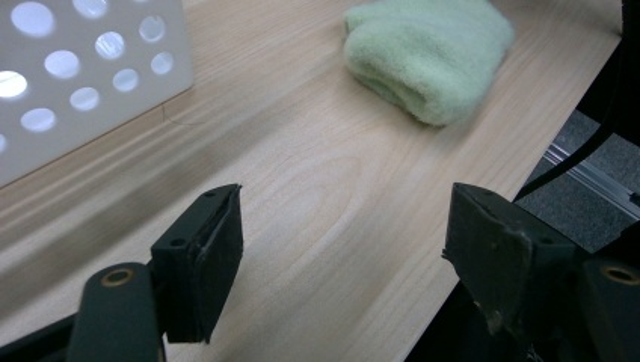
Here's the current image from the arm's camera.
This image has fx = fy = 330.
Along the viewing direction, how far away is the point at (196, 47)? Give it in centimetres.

16.4

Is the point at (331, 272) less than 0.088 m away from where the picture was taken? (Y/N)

N

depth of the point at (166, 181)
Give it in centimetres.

12.5

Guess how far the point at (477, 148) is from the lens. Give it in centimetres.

16.0

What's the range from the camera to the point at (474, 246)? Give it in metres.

0.080

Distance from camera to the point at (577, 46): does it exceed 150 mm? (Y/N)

Y

